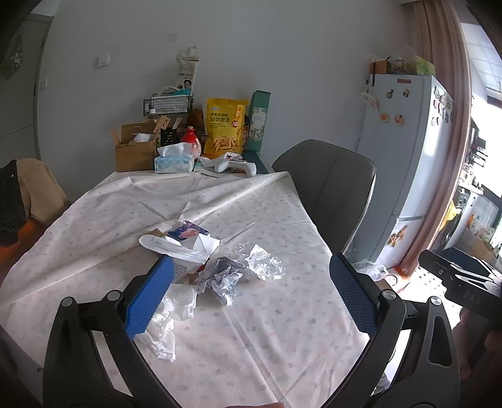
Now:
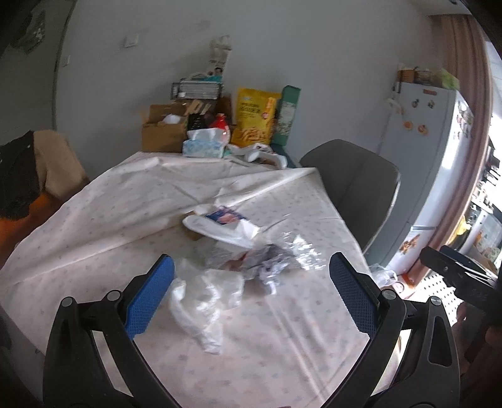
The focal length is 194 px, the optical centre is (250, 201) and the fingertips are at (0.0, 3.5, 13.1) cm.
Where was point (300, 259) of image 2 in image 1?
[256, 269]
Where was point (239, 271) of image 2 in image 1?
[194, 284]
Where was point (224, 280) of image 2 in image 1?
[179, 293]
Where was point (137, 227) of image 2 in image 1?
[109, 247]
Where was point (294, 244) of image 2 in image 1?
[251, 254]
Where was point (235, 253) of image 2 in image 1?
[189, 267]
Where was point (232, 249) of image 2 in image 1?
[185, 264]
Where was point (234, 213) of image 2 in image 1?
[197, 227]
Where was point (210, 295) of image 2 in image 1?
[163, 307]
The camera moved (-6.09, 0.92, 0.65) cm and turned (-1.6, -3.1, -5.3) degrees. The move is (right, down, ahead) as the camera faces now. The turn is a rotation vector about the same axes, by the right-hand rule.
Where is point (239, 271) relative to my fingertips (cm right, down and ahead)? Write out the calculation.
In image 1: (194, 284)
Lens distortion: too large to triangulate
Depth by eye ≈ 23.8 cm
Right of the camera ≈ -1.5 cm
Down from the camera ≈ 9.0 cm
From the fingertips = (right, down, depth) - fingertips = (-1.5, 9.0, 23.8) - (0.0, 3.5, 13.1) = (-1.5, 5.5, 10.7) cm
Is that point where the fingertips would close? no
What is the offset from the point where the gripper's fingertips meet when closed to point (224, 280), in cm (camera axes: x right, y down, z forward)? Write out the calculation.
In image 1: (179, 293)
Lens distortion: too large to triangulate
Depth by eye ≈ 22.5 cm
Right of the camera ≈ -3.2 cm
Down from the camera ≈ 9.8 cm
From the fingertips = (right, down, depth) - fingertips = (-3.2, 9.8, 22.5) - (0.0, 3.5, 13.1) = (-3.2, 6.3, 9.4) cm
Is that point where the fingertips would close? no
